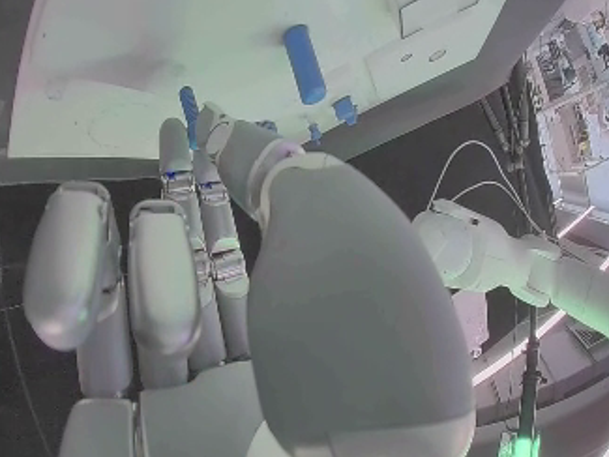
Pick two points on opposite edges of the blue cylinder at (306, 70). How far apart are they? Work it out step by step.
True size ~ 4.2 cm
Edge pixels: (293, 26), (316, 101)
Size in the image = sqrt((316 - 293)**2 + (101 - 26)**2) = 78 px
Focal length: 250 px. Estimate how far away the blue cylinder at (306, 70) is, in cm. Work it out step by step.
Distance from the camera = focal length * true size / size in the image = 250 * 4.2 / 78 = 13.5 cm
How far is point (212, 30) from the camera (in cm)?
13.5
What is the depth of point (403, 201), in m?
0.70
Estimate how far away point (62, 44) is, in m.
0.09
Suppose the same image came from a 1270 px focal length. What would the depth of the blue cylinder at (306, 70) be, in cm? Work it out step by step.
Distance from the camera = focal length * true size / size in the image = 1270 * 4.2 / 78 = 68.4 cm
